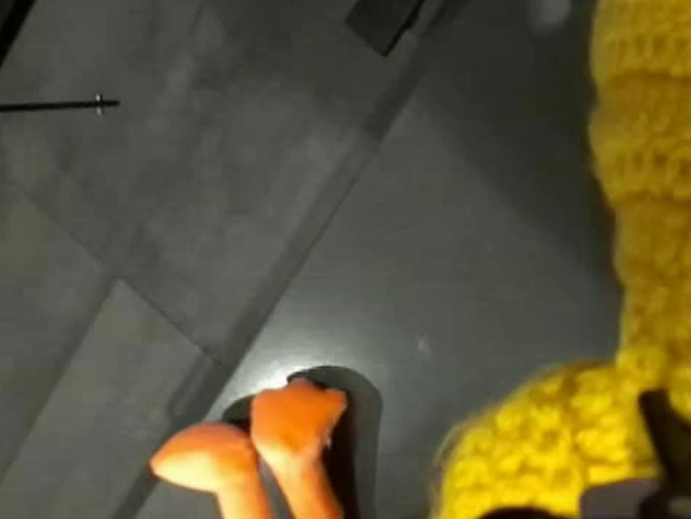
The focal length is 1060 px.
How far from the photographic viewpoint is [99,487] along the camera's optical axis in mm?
1592

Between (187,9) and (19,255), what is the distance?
1.446 feet

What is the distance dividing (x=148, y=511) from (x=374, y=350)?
124mm

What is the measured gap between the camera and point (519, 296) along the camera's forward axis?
0.345 meters

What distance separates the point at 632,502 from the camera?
0.135 meters

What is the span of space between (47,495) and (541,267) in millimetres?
1435

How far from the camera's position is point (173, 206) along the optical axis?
146.5 centimetres

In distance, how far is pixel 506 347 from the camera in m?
0.349

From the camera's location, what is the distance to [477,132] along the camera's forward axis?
0.343 meters

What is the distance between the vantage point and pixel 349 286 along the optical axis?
372 mm

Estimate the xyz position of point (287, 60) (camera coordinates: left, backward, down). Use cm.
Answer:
(6.6, -136.0, -24.2)

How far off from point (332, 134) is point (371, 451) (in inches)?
38.89

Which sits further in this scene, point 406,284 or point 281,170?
point 281,170

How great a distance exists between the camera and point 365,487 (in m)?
0.382

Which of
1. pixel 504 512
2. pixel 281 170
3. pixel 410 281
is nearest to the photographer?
pixel 504 512

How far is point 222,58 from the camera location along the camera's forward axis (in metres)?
1.403

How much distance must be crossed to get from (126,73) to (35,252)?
29.7 centimetres

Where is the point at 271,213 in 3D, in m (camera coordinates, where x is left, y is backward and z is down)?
(0.090, -1.396, -0.056)

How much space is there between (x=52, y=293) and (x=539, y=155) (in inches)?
52.31

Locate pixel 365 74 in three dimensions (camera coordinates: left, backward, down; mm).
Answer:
(-28, -1310, -220)

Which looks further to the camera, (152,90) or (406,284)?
(152,90)

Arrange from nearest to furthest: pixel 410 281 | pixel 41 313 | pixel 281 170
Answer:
pixel 410 281 < pixel 281 170 < pixel 41 313
